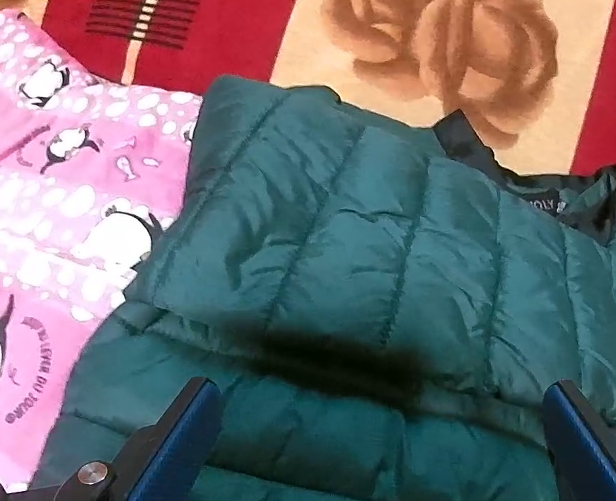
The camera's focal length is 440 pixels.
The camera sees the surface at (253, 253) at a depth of 18.3 cm.
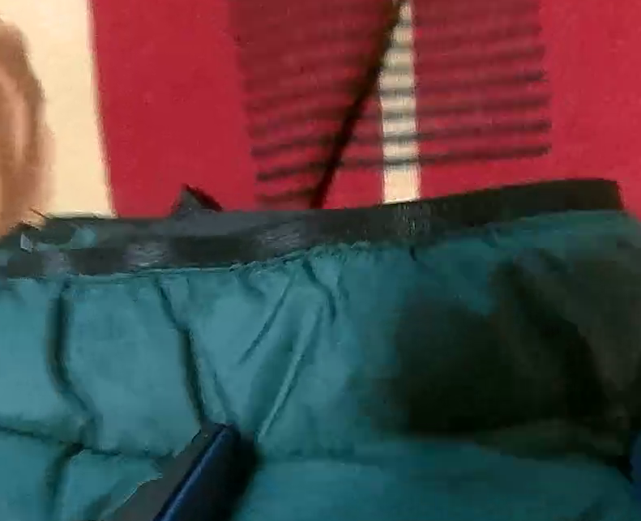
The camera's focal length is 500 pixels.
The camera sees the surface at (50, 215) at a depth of 21.6 cm.
